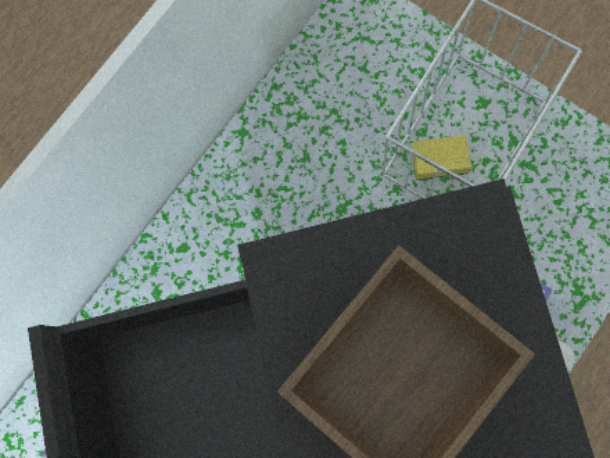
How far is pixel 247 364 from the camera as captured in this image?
65.4cm

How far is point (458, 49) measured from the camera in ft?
3.748

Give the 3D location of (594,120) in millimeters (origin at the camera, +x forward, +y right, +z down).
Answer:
(1087, 529, -199)

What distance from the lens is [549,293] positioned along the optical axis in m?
0.988

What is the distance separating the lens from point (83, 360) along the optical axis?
2.054 feet

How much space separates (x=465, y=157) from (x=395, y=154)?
0.409 feet

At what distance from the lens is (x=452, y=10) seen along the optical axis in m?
1.958

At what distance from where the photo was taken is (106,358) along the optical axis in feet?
2.201

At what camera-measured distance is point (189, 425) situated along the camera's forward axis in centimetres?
64.6

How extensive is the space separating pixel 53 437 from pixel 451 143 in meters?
0.784

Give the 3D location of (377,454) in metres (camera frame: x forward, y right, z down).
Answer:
(0.501, 0.061, 0.190)

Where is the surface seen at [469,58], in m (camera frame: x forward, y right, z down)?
(1.128, 0.308, -0.317)

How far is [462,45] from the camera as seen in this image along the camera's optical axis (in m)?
1.097

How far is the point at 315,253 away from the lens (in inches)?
21.51
